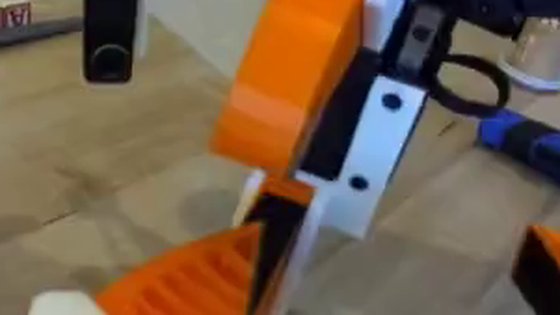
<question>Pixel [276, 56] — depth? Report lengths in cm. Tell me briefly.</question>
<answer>15.7 cm from the camera.</answer>
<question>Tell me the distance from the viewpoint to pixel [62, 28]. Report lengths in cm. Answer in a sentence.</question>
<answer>It's roughly 65.7 cm from the lens.</answer>
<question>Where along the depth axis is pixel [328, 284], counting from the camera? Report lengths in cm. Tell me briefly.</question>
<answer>Roughly 44.0 cm from the viewpoint.</answer>
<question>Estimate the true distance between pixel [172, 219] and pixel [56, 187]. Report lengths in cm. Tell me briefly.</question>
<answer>About 8.3 cm apart.</answer>
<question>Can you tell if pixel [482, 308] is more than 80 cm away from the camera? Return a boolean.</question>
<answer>False</answer>
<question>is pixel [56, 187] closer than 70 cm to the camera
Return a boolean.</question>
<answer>True</answer>
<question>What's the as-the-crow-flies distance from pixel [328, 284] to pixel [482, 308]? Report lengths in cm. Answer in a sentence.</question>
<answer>That's roughly 10.6 cm.</answer>
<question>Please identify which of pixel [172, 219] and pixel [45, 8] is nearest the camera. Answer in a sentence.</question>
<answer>It's pixel [172, 219].</answer>
